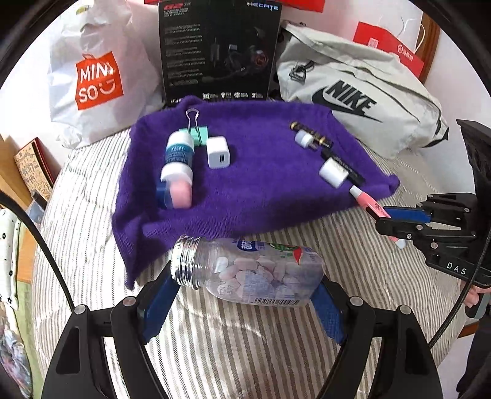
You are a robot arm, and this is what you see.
Prompt: Fingers open to 0.06 m. Is the white charger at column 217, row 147 too wide for them?
Response: no

Prompt: The bottle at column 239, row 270 doesn't move, so does the purple towel at column 272, row 186 have to travel farther from the camera or closer to the camera to get to it?
Response: closer

Prompt: i need to know: does the bottle go farther from the camera or closer to the camera when it's moved to the white charger?
Response: farther

Prompt: can you tell me if the white charger is down or up from the bottle in the picture?
Response: up

Prompt: In this photo, which way must the purple towel at column 272, row 186 travel vertically to reach the bottle: up or down?
Response: down

